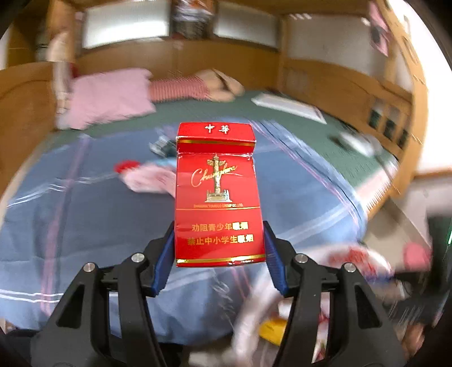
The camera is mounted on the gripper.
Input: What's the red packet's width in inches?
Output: 2.2 inches
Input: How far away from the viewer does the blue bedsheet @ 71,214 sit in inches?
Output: 10.7 inches
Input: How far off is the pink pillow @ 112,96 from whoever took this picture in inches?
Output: 27.9 inches
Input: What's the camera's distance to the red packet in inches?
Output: 4.1 inches
